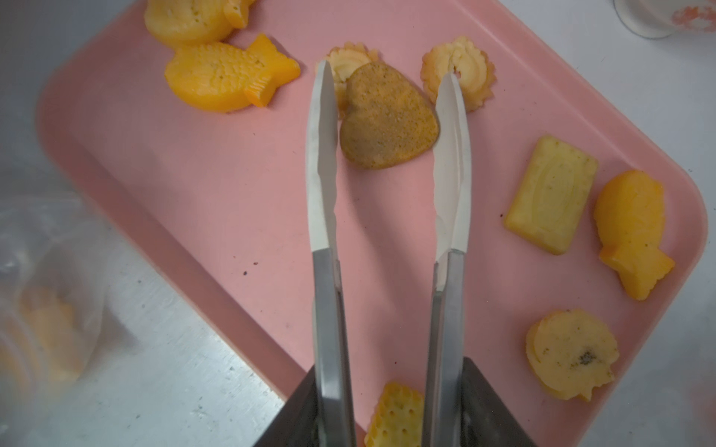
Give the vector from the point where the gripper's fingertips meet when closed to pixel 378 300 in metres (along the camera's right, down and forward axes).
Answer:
(-0.001, -0.016, 0.040)

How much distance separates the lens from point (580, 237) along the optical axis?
146 mm

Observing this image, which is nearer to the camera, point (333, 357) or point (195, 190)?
point (333, 357)

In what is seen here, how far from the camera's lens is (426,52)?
6.15 inches

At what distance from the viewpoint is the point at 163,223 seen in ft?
0.435

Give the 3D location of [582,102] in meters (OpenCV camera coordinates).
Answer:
(0.128, -0.074, 0.152)

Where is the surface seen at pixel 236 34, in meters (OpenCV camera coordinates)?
(-0.080, -0.109, 0.148)

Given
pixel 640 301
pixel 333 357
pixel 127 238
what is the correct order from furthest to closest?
pixel 640 301 → pixel 127 238 → pixel 333 357

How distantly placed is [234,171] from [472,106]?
0.469 feet

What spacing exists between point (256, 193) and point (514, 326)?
157mm

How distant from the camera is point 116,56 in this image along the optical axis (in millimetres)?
143

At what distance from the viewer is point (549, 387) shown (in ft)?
0.408

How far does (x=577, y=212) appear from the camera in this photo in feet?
0.454

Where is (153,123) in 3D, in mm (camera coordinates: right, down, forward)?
(-122, -56, 140)

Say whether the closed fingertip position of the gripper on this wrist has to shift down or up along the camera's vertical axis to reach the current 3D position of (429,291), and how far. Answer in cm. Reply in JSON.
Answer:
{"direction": "up", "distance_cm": 2.1}

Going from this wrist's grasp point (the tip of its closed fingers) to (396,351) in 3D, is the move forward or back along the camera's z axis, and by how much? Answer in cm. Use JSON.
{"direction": "forward", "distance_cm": 3.7}

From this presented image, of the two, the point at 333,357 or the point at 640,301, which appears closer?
the point at 333,357

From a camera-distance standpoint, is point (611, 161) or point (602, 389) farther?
point (611, 161)

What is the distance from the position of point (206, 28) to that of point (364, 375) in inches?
7.52

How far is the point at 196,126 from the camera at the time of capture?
0.463ft

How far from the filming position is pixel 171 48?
14.1 centimetres

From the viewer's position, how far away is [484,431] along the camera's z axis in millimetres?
53

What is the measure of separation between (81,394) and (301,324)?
0.361 ft

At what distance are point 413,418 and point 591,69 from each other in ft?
0.735

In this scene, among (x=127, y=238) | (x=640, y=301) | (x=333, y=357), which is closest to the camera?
(x=333, y=357)

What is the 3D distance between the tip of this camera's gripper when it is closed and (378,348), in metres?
0.038

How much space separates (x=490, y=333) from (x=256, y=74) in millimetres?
181
